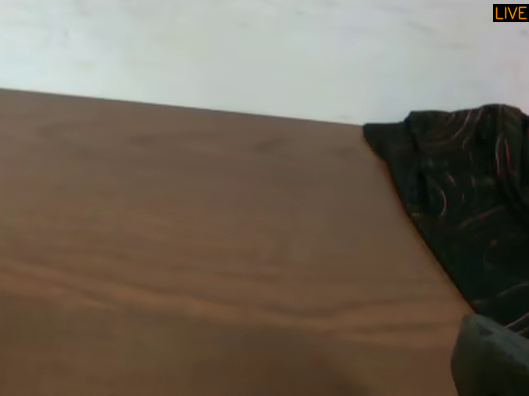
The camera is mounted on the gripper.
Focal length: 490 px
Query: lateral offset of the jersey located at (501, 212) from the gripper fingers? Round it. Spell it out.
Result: Twenty-five centimetres right.
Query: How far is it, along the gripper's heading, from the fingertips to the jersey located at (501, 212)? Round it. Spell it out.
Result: Thirty centimetres.
